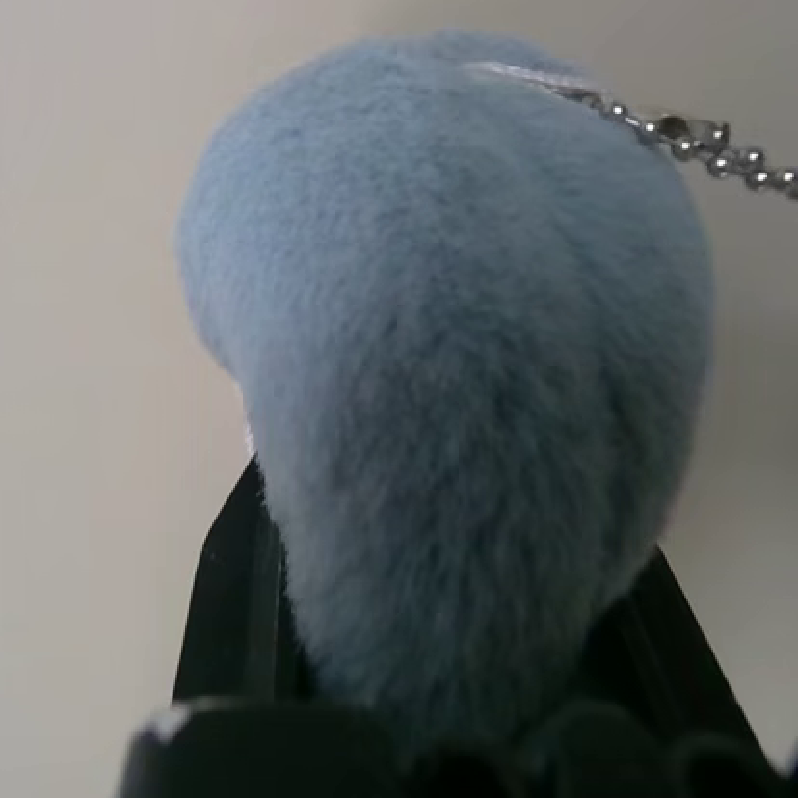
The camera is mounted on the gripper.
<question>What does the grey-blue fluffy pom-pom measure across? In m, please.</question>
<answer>0.042</answer>
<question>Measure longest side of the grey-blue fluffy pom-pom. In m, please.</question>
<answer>0.060</answer>
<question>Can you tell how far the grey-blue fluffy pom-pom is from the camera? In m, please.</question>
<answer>0.056</answer>
